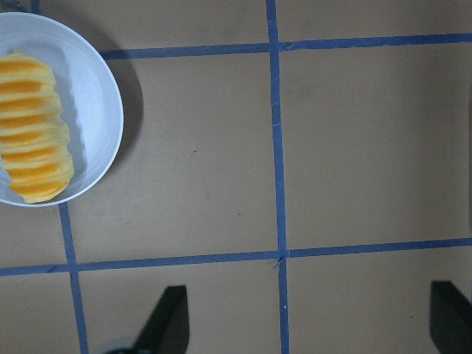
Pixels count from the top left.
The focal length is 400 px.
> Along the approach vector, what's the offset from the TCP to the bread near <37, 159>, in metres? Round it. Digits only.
0.24
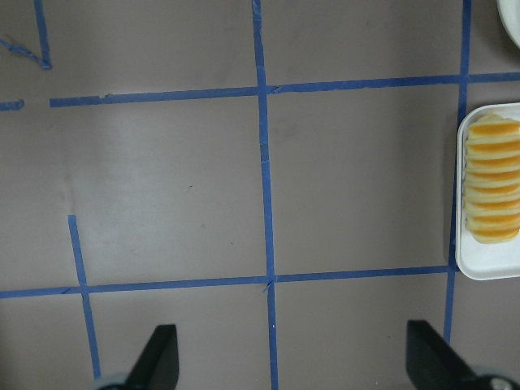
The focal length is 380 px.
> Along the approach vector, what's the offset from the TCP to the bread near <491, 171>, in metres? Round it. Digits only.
0.27
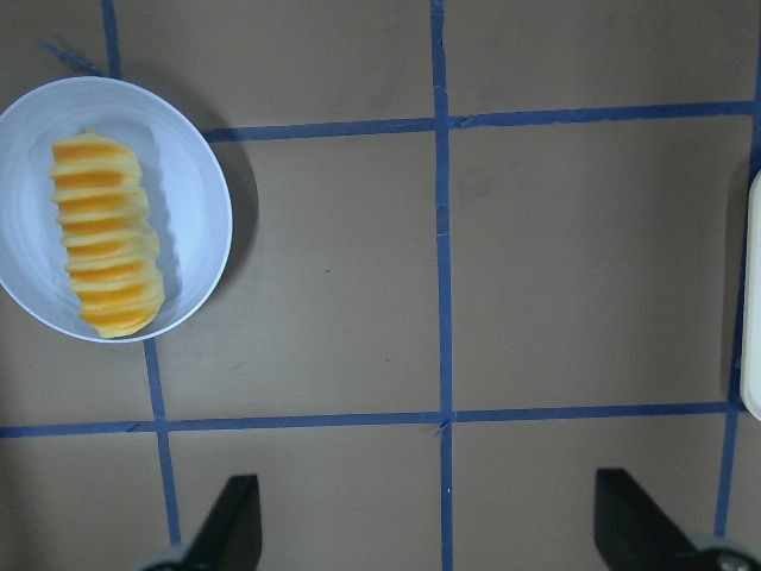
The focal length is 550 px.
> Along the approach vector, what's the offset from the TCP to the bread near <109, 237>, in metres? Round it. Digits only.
0.25
